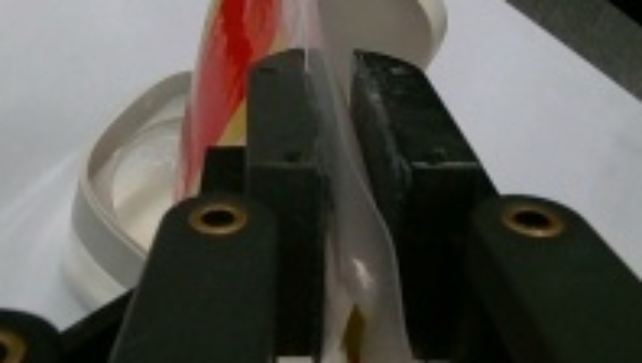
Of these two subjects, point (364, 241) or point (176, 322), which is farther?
point (364, 241)

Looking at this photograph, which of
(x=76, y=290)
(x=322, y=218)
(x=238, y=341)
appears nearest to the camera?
(x=238, y=341)

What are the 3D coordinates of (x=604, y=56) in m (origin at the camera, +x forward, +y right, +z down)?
(1.504, 0.590, -0.264)

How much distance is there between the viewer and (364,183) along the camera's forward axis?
0.291ft

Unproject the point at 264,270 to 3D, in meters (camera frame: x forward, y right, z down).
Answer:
(0.068, -0.006, 0.008)

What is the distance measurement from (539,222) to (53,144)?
0.973 ft

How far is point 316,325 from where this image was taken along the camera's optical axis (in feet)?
0.283

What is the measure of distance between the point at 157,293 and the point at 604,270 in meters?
0.042

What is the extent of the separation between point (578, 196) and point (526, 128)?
50 millimetres

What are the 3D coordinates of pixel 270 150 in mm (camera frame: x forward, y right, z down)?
(84, -6, -4)

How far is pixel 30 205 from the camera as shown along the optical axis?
1.038 feet

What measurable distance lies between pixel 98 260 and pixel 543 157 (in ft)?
0.951

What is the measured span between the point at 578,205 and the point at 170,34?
0.259m

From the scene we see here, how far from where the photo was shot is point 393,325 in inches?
3.24

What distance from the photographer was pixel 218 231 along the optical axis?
0.073 meters

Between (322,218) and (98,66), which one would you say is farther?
(98,66)

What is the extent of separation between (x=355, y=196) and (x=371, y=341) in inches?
0.67

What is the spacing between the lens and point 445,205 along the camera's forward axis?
0.272 feet

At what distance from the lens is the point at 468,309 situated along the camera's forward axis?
8.1 centimetres

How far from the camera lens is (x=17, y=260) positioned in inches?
12.03

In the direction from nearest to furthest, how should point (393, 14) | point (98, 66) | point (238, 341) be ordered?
point (238, 341)
point (393, 14)
point (98, 66)

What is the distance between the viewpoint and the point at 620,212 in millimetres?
443

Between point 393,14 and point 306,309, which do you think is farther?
point 393,14
